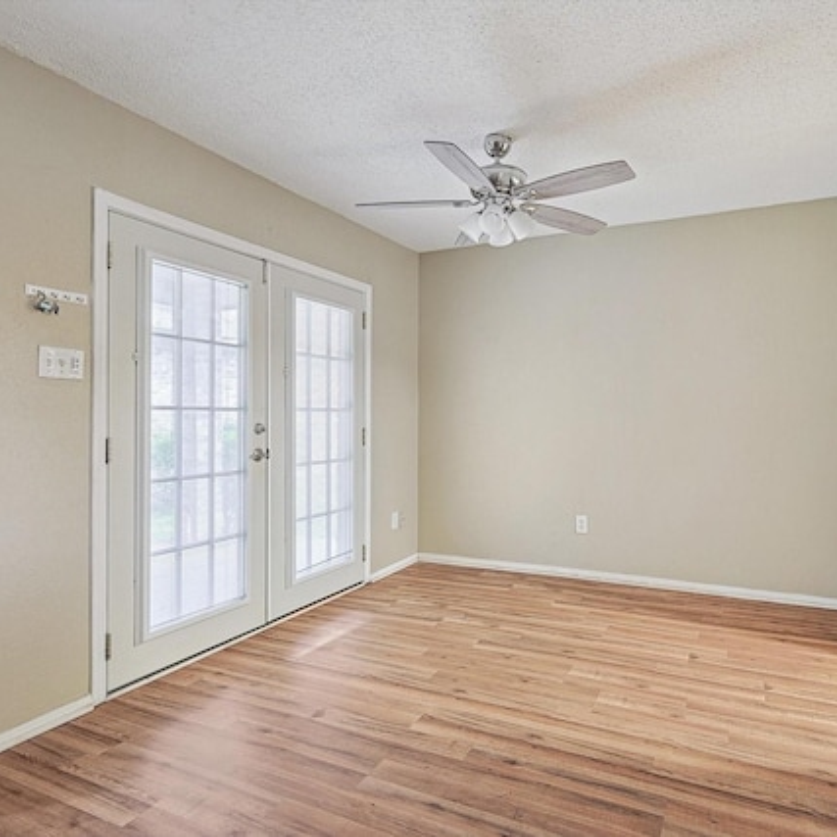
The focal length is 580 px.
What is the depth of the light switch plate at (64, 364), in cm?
232.8
